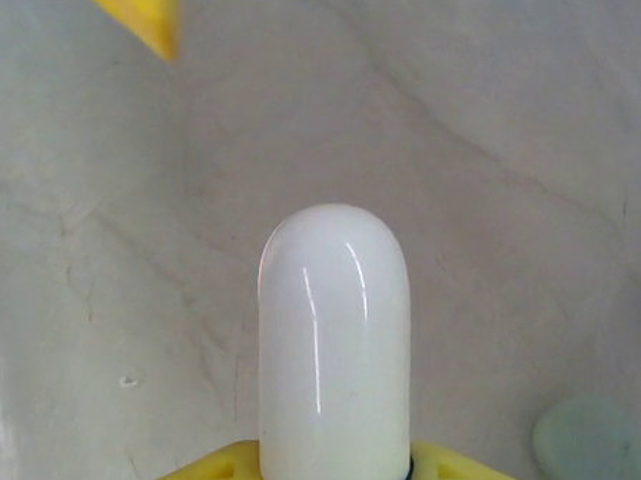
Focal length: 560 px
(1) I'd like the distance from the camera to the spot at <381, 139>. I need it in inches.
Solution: Approximately 13.0 inches
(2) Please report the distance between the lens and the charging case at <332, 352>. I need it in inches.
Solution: Approximately 2.8 inches
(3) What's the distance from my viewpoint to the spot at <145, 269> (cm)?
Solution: Approximately 28.9 centimeters
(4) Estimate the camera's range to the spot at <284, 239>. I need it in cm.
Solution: Approximately 7.7 centimeters
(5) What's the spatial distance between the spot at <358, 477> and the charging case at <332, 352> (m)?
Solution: Approximately 0.016 meters
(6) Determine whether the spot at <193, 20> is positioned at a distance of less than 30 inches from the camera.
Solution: Yes
